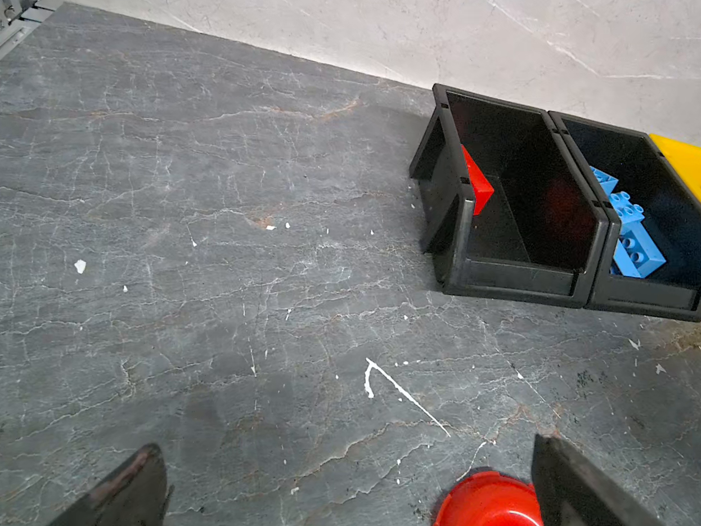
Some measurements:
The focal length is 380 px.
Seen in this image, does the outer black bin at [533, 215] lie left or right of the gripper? right
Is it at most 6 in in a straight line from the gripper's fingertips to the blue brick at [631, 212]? No.
